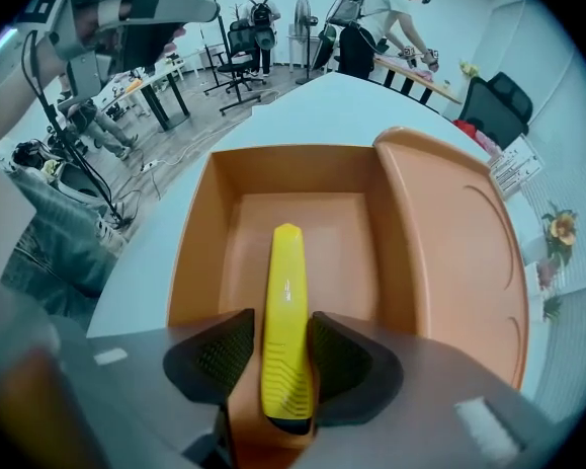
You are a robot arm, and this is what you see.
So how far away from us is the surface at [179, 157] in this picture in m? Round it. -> 1.3
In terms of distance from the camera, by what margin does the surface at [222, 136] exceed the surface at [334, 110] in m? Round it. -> 1.1
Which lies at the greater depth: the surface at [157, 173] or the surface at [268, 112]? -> surface at [157, 173]
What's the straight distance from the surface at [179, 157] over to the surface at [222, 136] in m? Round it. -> 0.5
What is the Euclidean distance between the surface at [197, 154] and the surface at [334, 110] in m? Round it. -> 1.5
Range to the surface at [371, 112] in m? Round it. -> 0.2
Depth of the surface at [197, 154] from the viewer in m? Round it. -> 1.3
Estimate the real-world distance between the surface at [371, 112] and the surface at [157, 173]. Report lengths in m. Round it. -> 1.9
